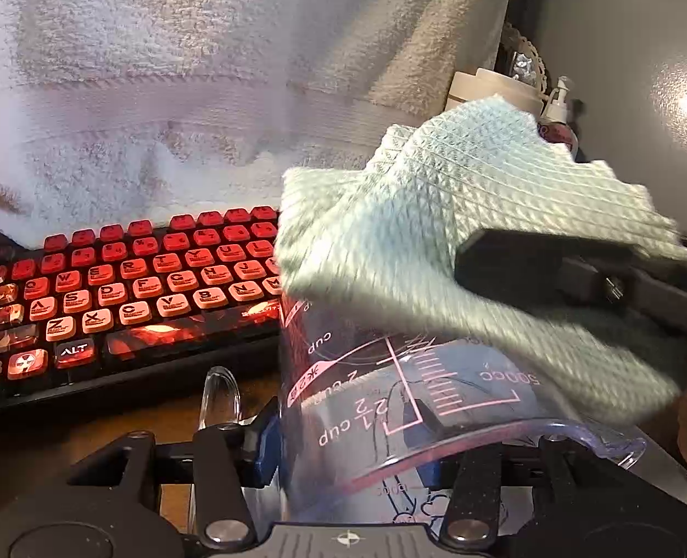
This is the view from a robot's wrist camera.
1. Is the distance from the camera to the red-keyed keyboard at (132, 306) greater than the distance to the pale green waffle cloth at (440, 240)?
Yes
2. Which one is farther, camera-wise: the hanging white towel at (187, 70) or the grey panel at (654, 70)?
The grey panel
3. I'm trying to tell which is farther from the camera, the spot at pixel (378, 535) or the spot at pixel (4, 373).
The spot at pixel (4, 373)
4. Please determine how far apart the grey panel at (654, 70) and the hanging white towel at (187, 70) are. A rough figure will do. Spell it out.
Fifty centimetres
5. Give the depth of the spot at pixel (89, 61) relative to the camera. A rough figure will do. Spell it out.
Eighteen centimetres
6. What's the depth to the spot at pixel (59, 422)? A rough figure will do. Spell it out.
Thirteen centimetres
7. What depth does the camera see the spot at pixel (251, 215) at? A rough figure will do. Spell it out.
Twenty-seven centimetres
8. Checking: how far is the spot at pixel (334, 99) from my camera right now? A rough figure will do. Spell it out.
Thirty-two centimetres
